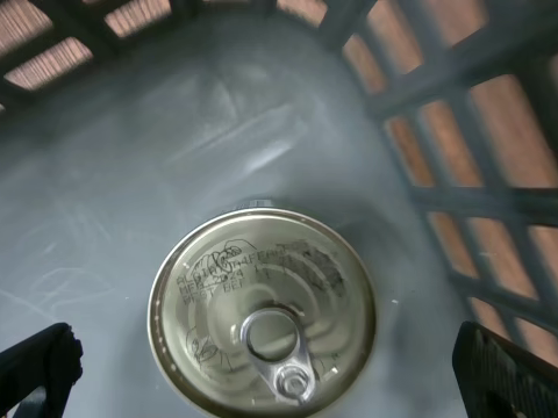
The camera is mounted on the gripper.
- Tell me how far into the scene the spot at pixel (105, 199) sits, measured from the camera.
- From where the picture was taken, the spot at pixel (105, 199) is about 5.8 inches away.
- hey which is further back, the spot at pixel (487, 113) or the spot at pixel (140, 245)
- Comparing how far the spot at pixel (487, 113) and the spot at pixel (140, 245) are from the camera, the farther is the spot at pixel (140, 245).
- Which is the more distant of the spot at pixel (472, 382) and the spot at pixel (187, 106)?
- Seen from the camera, of the spot at pixel (472, 382) and the spot at pixel (187, 106) the further one is the spot at pixel (187, 106).
- what depth is the spot at pixel (124, 36) at
- The distance between the lens and the spot at pixel (124, 36) is 5.0 inches.
- the depth at the spot at pixel (141, 216)?
- Relative to the camera, the spot at pixel (141, 216) sits at a depth of 5.9 inches.
